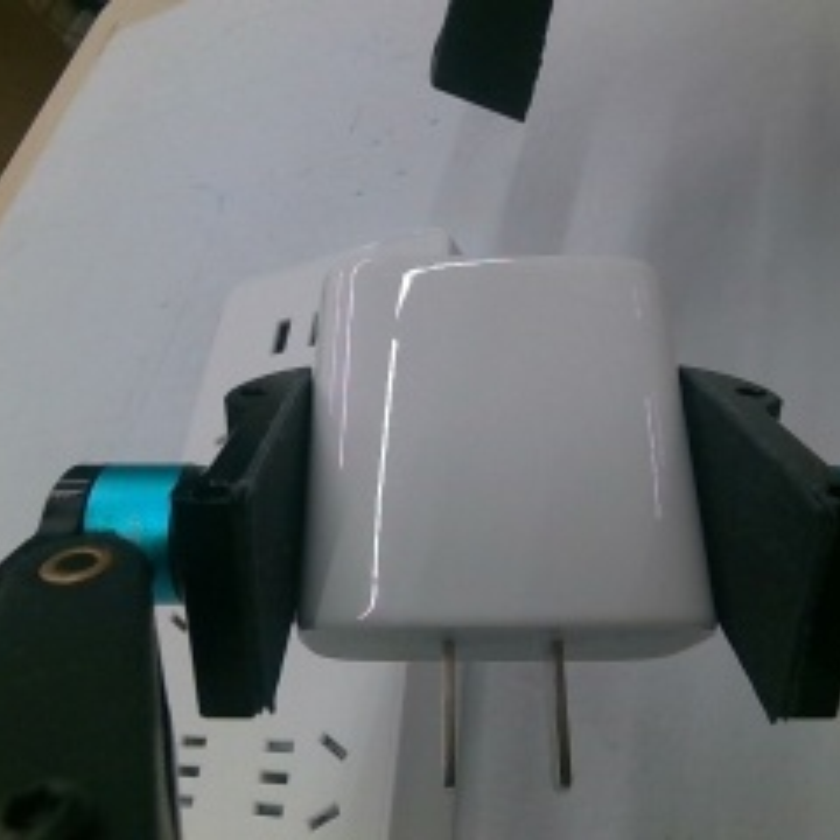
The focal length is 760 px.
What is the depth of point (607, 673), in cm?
17.4
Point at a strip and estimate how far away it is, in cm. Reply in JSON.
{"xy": [264, 771], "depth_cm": 16.8}
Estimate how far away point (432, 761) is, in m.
0.168
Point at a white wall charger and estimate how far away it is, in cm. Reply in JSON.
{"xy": [498, 463], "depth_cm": 7.9}
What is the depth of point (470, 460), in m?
0.080
